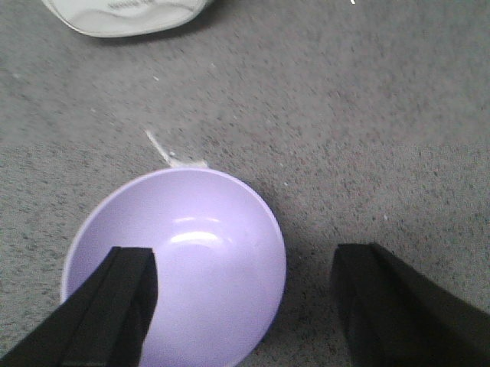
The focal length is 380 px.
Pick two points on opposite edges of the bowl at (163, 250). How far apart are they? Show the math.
True span ≈ 13.1 cm
Edge pixels: (103, 200), (264, 334)
Span in the image = sqrt((264 - 103)^2 + (334 - 200)^2) = 209 px
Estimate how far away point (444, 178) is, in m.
0.31
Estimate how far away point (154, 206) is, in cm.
26.4
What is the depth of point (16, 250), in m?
0.31
